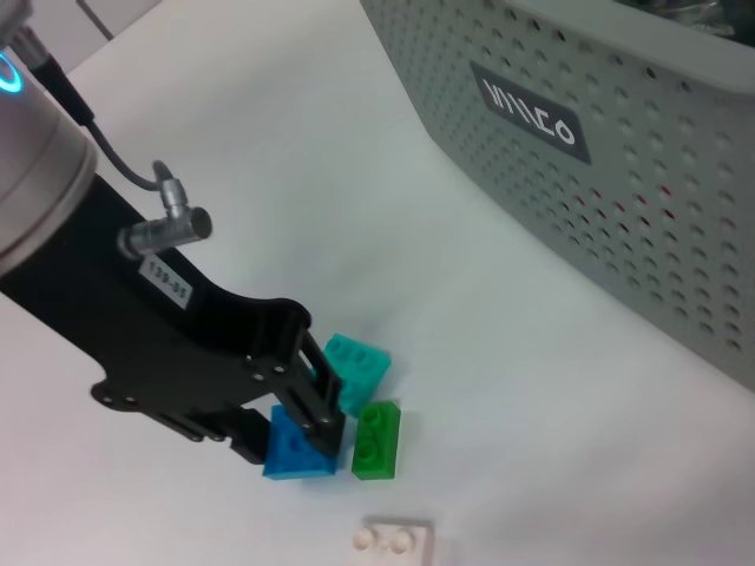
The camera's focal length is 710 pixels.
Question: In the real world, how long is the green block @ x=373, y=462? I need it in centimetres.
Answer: 3.2

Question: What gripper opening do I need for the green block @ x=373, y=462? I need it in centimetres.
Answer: 1.7

